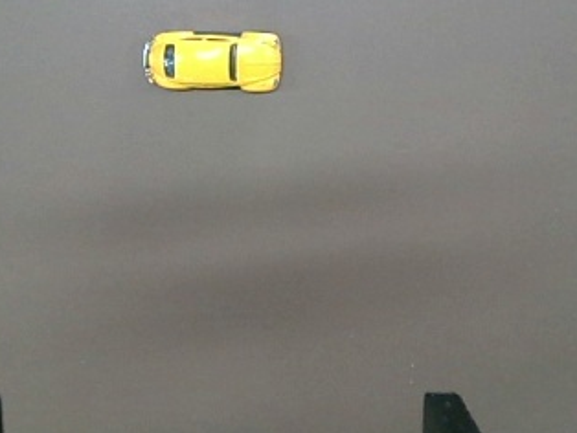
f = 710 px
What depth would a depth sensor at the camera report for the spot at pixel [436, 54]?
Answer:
Close to 582 mm.
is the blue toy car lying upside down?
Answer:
No, it's yellow and sitting upright.
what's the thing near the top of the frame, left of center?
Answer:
It's a small yellow toy car seen from above.
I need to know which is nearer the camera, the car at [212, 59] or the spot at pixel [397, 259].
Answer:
The car at [212, 59], it seems.
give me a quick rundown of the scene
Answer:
A yellow toy car sits on a plain grayish-brown surface, viewed from above. Most of the surface is empty, with some soft darker bands across it. Dark bits, probably the gripper's fingers, poke in at the bottom edge.
